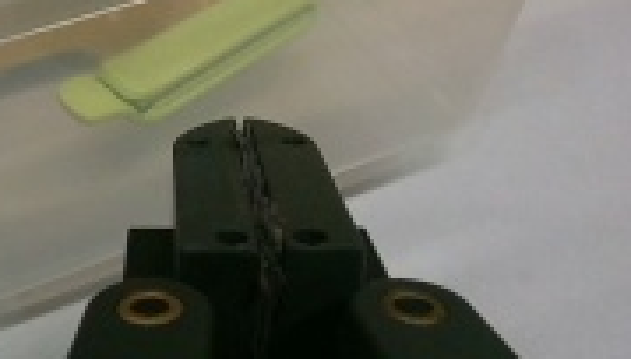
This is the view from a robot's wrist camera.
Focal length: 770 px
Pick the nearer of the point at x=519, y=153 and the point at x=8, y=258.
1) the point at x=8, y=258
2) the point at x=519, y=153

1

Pick the nearer of the point at x=375, y=114 and the point at x=308, y=8.
1) the point at x=308, y=8
2) the point at x=375, y=114

1

Pick the nearer of the point at x=523, y=318 and the point at x=234, y=26.
1) the point at x=523, y=318
2) the point at x=234, y=26

2

